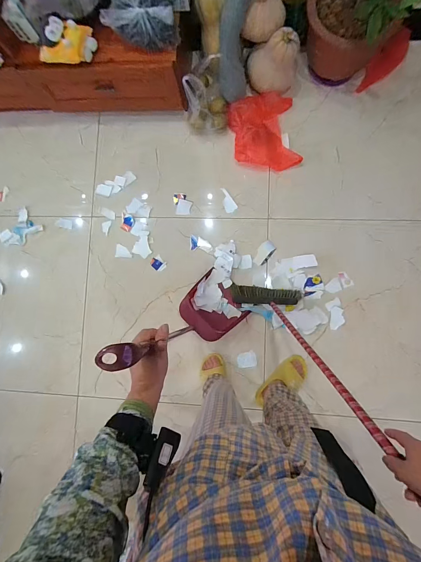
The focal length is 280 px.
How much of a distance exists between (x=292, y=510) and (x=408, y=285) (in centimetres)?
118.3

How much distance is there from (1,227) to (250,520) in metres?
1.548

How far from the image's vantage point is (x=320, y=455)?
419 mm

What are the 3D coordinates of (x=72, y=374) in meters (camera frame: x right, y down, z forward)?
(-0.595, 0.403, 1.195)

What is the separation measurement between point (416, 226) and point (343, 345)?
0.566 m

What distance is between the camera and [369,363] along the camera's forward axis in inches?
44.43

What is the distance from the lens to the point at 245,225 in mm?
1185

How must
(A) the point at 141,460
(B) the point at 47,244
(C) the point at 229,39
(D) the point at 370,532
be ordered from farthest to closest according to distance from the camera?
(B) the point at 47,244
(C) the point at 229,39
(A) the point at 141,460
(D) the point at 370,532

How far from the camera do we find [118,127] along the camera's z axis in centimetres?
126.8

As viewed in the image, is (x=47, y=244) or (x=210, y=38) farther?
(x=47, y=244)

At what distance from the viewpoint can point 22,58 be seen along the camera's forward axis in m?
1.087

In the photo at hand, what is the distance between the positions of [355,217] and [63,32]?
4.187 feet

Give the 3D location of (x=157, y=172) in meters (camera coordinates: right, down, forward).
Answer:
(-0.238, -0.487, 1.238)

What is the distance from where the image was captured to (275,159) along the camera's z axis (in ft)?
3.847

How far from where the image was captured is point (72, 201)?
4.208 ft

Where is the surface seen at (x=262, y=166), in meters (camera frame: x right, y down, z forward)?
(0.220, -0.485, 1.173)

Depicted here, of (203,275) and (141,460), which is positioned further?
(203,275)

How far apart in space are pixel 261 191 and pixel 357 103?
568 mm

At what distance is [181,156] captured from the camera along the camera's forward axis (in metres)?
1.229

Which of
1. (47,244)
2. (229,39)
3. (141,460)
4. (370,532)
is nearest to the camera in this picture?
(370,532)

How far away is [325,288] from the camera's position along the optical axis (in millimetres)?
1140

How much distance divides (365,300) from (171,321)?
0.801m
